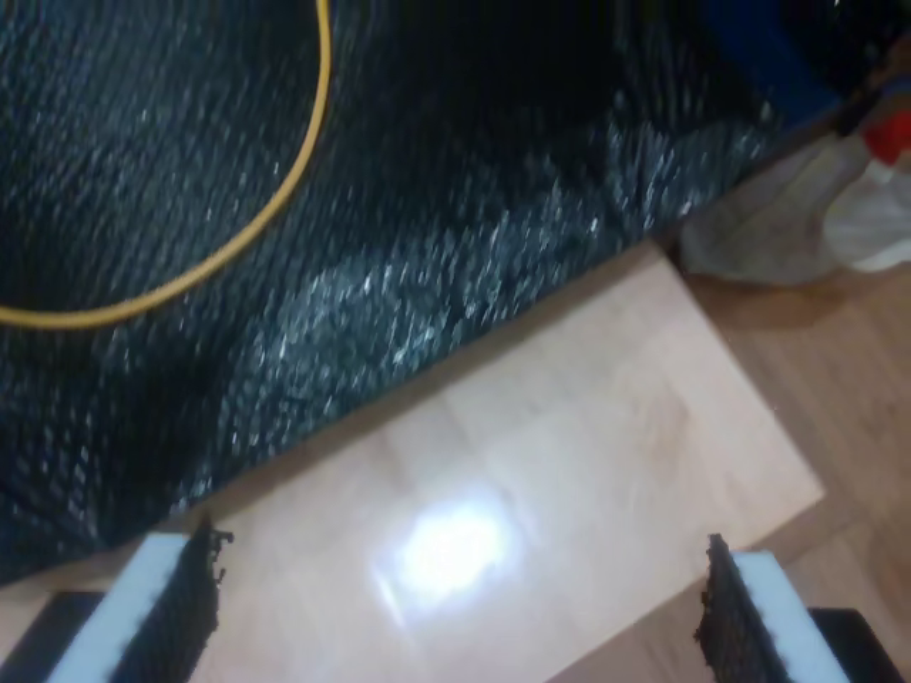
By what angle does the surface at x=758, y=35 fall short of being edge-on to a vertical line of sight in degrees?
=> 87
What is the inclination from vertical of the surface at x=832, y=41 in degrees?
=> 22
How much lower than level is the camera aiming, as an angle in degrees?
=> 73
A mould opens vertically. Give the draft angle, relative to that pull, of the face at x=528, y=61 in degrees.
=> 89
